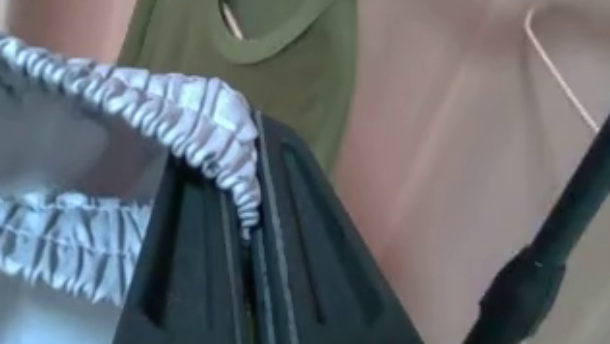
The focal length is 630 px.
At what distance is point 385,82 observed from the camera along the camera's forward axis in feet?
1.80

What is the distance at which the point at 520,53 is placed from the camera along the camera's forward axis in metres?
0.51

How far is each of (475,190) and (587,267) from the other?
0.12m

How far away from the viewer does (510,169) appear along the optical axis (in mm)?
558

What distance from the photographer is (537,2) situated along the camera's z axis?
1.609 feet

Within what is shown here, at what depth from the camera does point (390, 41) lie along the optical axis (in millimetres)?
528

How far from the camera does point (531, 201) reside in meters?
0.57

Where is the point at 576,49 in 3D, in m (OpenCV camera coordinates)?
(0.198, -0.091, 0.504)

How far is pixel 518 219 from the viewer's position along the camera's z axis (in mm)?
576

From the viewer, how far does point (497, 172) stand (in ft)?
1.84

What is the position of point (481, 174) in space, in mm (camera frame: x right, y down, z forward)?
(146, 2, 564)

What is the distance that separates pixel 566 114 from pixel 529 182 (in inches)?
2.52

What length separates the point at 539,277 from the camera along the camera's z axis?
0.36 metres

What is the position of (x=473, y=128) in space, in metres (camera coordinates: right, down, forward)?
(0.135, -0.036, 0.546)

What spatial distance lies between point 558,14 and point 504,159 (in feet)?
0.40

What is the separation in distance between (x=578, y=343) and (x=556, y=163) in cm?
18.7
